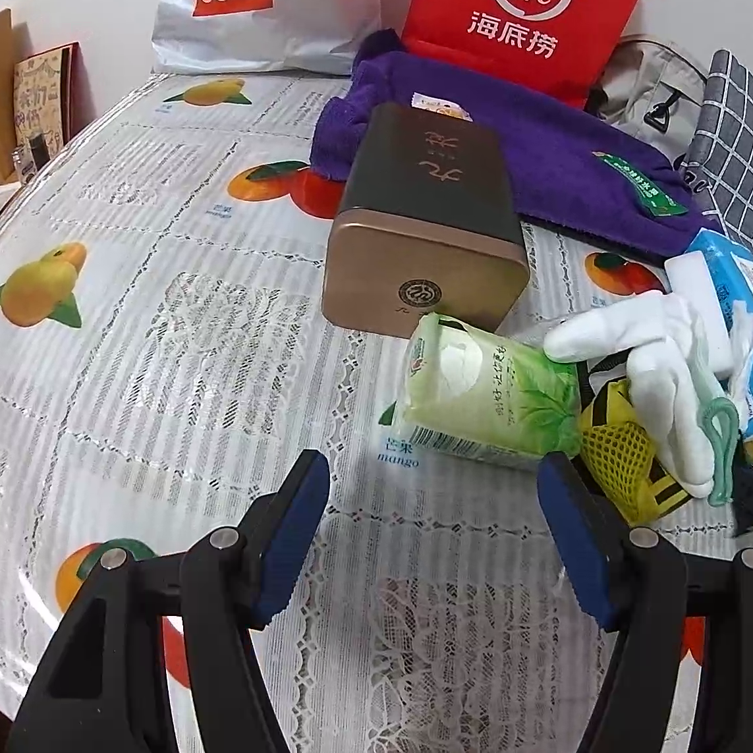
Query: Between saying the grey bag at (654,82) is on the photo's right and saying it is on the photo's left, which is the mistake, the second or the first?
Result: the second
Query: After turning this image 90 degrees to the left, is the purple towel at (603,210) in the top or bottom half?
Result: top
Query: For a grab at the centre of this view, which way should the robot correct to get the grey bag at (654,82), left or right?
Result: right
